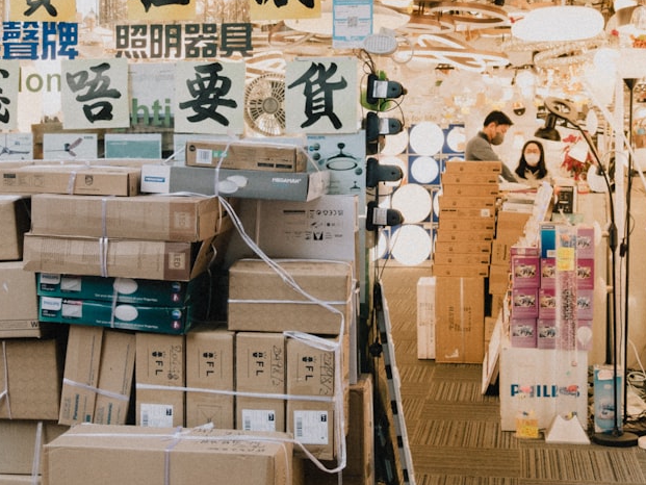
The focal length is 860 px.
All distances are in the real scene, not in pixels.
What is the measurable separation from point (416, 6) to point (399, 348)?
2.95 metres

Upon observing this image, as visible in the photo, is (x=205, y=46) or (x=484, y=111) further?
(x=484, y=111)

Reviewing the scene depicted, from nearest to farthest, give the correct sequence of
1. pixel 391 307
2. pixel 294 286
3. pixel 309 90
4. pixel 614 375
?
pixel 294 286 → pixel 309 90 → pixel 614 375 → pixel 391 307

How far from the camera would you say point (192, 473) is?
2542 mm

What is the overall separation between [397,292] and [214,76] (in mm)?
6981

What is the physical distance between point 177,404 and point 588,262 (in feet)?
10.2

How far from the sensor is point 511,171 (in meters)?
8.45

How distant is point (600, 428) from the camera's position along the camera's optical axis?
17.0 feet

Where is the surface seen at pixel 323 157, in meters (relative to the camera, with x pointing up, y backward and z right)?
(0.35, -3.60, 0.00)

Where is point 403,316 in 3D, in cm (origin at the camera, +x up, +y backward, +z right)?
(-75, -888, 82)

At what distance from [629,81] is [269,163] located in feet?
11.5

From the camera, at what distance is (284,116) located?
3.60 m

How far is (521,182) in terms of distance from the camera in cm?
816

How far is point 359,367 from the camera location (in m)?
3.59

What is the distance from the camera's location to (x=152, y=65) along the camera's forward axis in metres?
3.68

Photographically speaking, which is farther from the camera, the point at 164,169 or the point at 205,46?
the point at 205,46

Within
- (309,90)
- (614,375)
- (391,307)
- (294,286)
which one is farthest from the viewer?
(391,307)

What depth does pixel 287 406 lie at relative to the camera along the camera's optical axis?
2895mm

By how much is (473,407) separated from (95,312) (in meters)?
3.42

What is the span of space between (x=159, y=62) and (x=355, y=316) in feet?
4.53

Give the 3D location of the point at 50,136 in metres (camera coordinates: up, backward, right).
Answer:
(0.46, -3.76, -1.20)

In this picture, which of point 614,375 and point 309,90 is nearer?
point 309,90

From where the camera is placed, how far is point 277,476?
2.53 meters
